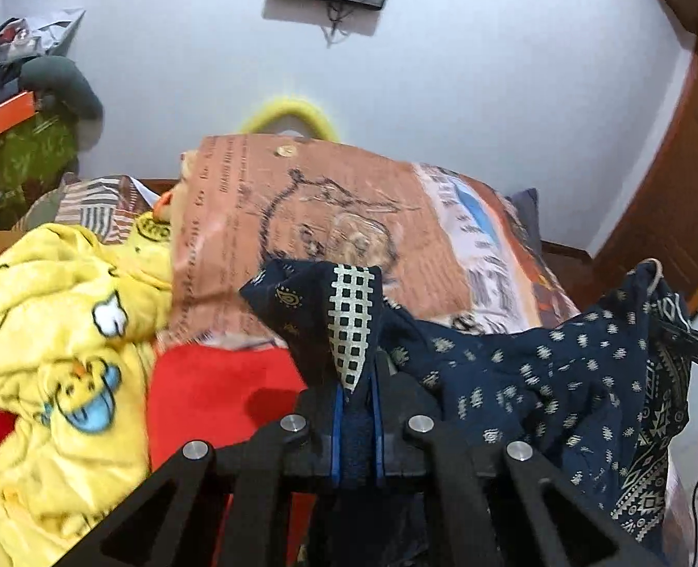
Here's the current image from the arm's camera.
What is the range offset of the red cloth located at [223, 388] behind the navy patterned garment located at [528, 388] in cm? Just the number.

9.9

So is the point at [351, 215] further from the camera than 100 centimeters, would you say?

Nope

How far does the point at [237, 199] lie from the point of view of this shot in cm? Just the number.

37.3

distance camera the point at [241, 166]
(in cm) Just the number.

41.0

